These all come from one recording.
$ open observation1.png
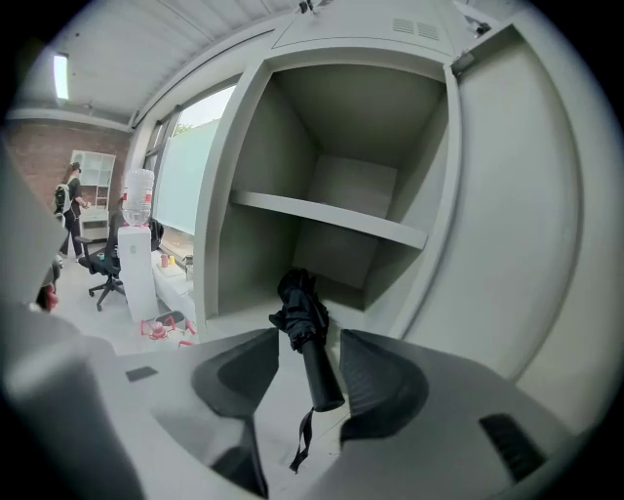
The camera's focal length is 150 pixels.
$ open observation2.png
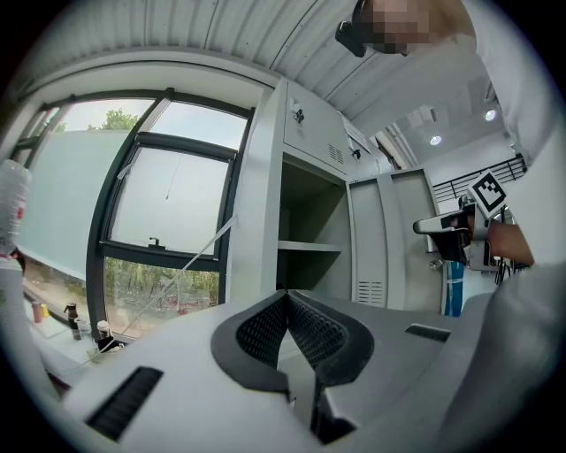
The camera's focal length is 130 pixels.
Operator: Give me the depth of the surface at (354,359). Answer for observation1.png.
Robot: The photo places the surface at (354,359) at a depth of 9 centimetres.
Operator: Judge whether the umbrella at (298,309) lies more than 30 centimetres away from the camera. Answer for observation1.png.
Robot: No
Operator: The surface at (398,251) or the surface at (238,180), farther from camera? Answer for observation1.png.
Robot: Of the surface at (398,251) and the surface at (238,180), the more distant from the viewpoint is the surface at (398,251).
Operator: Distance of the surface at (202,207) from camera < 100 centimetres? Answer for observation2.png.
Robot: Yes
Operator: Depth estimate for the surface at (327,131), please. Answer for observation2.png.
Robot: The scene depth at the surface at (327,131) is 43 centimetres.
